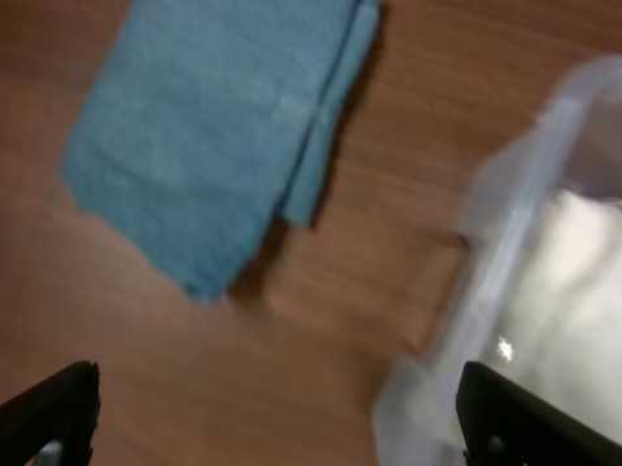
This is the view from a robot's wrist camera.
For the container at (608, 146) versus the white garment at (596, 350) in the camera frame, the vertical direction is up.
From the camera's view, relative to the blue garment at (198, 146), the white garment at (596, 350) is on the right.
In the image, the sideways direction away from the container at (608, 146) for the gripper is left.
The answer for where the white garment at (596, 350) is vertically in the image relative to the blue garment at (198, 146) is down.
